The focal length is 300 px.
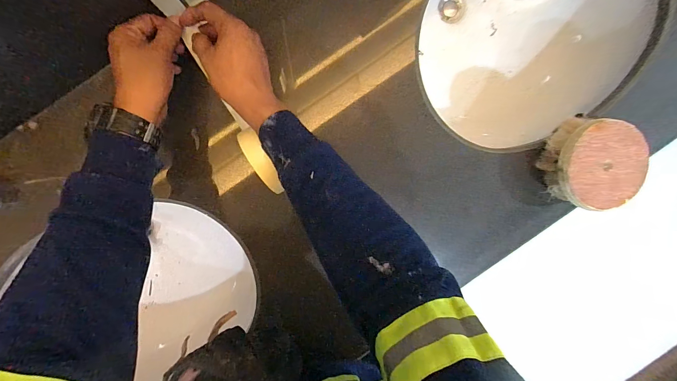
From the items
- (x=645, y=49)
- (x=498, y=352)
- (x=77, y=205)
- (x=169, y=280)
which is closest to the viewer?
(x=498, y=352)

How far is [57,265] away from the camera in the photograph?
0.855ft

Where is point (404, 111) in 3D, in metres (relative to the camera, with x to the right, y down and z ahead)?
(0.105, -0.125, 0.479)

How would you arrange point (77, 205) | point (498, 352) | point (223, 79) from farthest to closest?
point (223, 79) → point (77, 205) → point (498, 352)

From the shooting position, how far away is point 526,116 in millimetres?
578

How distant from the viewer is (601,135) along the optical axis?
1.389 ft

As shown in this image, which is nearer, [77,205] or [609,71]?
[77,205]

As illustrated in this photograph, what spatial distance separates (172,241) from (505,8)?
84.0 centimetres

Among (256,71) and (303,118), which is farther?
(303,118)

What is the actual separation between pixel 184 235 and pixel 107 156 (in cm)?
37.1

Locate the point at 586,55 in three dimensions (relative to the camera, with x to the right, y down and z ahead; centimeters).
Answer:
(43.9, -23.9, 53.5)

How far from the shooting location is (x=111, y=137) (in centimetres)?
31.2

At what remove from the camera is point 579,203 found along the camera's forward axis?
17.54 inches

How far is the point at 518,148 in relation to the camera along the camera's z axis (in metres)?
0.474

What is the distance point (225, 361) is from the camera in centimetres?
31.9

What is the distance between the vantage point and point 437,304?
9.57 inches

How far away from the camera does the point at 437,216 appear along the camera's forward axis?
500 millimetres

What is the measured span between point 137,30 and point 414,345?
17.06 inches

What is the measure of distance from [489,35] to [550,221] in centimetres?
40.8

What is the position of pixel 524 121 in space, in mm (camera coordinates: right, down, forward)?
(357, -132, 580)

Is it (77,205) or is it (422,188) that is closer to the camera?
(77,205)

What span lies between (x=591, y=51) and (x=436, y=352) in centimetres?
61.2

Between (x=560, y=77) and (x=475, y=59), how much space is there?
0.175 meters
